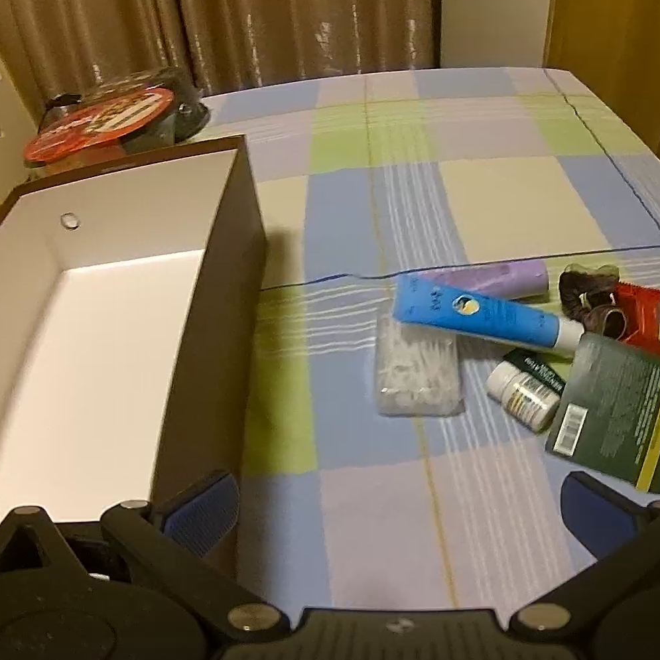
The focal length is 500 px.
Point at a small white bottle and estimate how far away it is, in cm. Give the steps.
Position in the image: (522, 394)
Edges: (491, 373), (553, 418)
Size in pixels = sqrt((553 - 491)^2 + (418 - 373)^2) = 77 px
Actual size: about 5.1 cm
Depth = focal length * actual size / size in pixels = 500 * 5.1 / 77 = 33.1 cm
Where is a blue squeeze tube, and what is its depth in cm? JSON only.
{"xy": [430, 304], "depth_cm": 33.8}
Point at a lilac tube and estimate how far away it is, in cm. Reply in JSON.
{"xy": [511, 280], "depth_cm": 38.0}
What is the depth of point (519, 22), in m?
0.784
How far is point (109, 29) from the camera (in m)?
1.116
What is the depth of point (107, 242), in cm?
41.5
